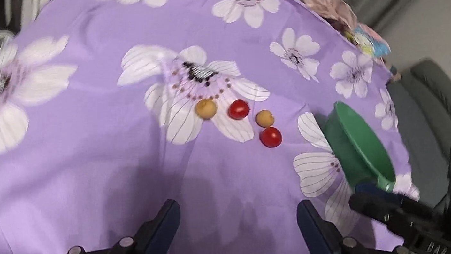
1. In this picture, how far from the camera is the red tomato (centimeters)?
27.1 centimetres
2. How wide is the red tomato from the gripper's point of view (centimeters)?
3.3 centimetres
